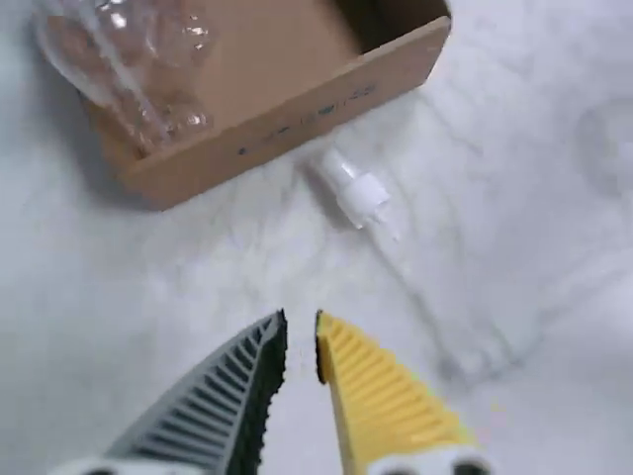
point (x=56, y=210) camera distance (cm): 24.3
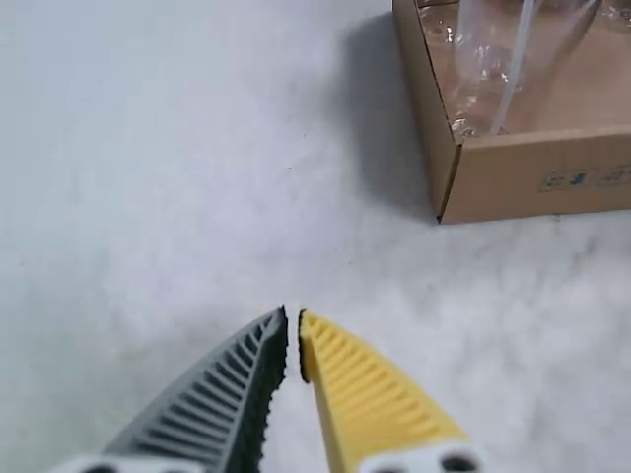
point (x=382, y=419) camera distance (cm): 8.9
